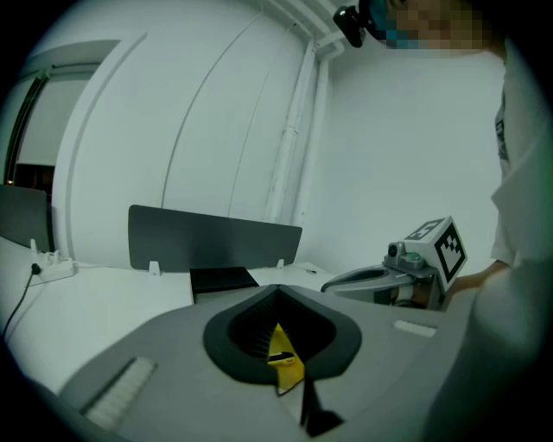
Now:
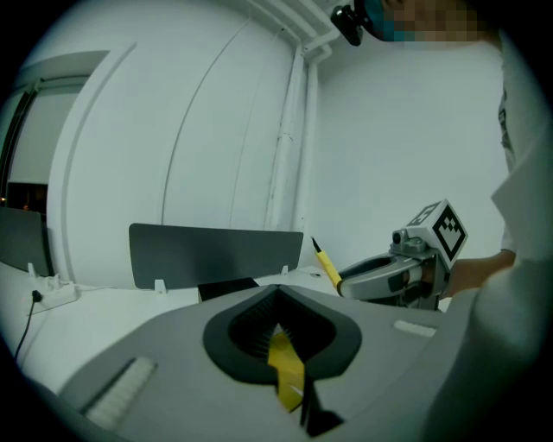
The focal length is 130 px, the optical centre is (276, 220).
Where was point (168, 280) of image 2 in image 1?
[163, 262]
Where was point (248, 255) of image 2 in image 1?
[244, 245]
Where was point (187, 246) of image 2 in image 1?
[183, 231]
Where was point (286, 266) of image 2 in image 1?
[282, 260]
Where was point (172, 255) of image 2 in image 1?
[169, 239]
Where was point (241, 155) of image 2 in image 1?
[244, 146]
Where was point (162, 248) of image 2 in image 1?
[159, 230]
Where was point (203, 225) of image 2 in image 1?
[202, 213]
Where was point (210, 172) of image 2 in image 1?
[212, 161]
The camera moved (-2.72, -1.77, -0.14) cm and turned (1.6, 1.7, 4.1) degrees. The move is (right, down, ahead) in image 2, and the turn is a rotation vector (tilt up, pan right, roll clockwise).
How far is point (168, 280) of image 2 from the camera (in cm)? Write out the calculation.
Match in image 1: (163, 262)
Lens distortion: too large to triangulate
Estimated depth ≈ 36.5 cm
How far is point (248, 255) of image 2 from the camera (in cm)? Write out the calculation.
Match in image 1: (244, 245)
Lens distortion: small
With the camera's turn undone = (244, 245) rotated by (-1.6, -1.7, -4.1) degrees = (242, 251)
Disparity in x = 242 − 248 = -6 px, too small to triangulate
Estimated depth ≈ 55.9 cm
